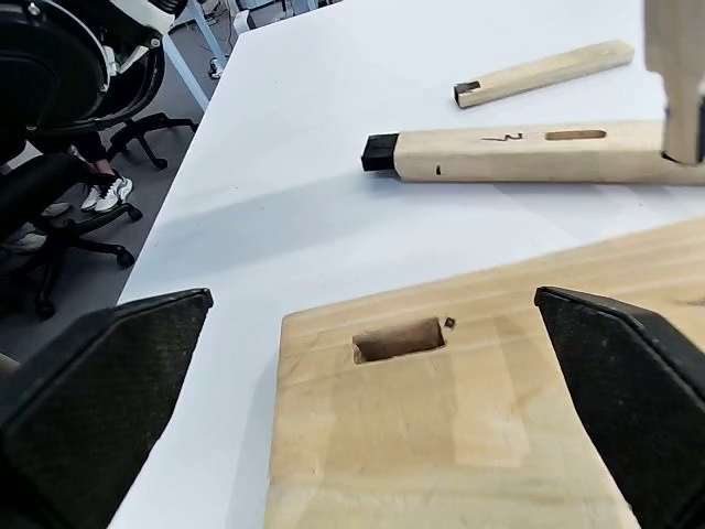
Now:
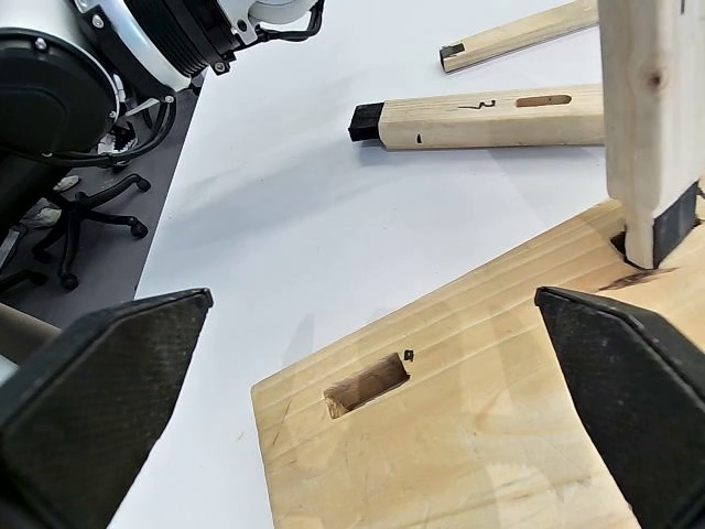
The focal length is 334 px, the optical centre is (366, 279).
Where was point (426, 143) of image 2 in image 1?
[446, 175]
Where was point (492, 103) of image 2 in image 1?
[519, 135]
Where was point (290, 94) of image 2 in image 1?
[296, 124]
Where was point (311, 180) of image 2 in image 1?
[317, 209]
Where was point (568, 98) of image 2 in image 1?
[603, 133]
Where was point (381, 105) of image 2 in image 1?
[396, 135]
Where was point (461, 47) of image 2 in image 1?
[476, 84]
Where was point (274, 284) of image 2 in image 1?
[272, 325]
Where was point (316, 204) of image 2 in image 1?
[323, 235]
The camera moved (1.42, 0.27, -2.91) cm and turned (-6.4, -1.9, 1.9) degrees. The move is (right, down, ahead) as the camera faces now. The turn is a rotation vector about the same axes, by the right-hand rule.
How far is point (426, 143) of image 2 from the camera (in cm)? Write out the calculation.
Same point in image 1: (446, 175)
Lens distortion: small
Corrected for the turn = (446, 175) rotated by (6.4, 1.9, -1.9) degrees = (457, 128)
Shift in x = 457 - 426 = 31 px
Pixels from centre = 457 - 366 = 91 px
Depth = (focal length × move right - pixels from centre × move ahead) / shift = (334 × 1.42 - 91 × (-2.91)) / 31 = (474.28 - (-264.81)) / 31 = 739.09 / 31 = 23.8 cm
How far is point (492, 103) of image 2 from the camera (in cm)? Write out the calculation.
Same point in image 1: (519, 135)
Lens distortion: small
Corrected for the turn = (519, 135) rotated by (6.4, 1.9, -1.9) degrees = (536, 80)
Shift in x = 536 - 492 = 44 px
Pixels from centre = 536 - 366 = 170 px
Depth = (focal length × move right - pixels from centre × move ahead) / shift = (334 × 1.42 - 170 × (-2.91)) / 44 = (474.28 - (-494.7)) / 44 = 968.98 / 44 = 22.0 cm
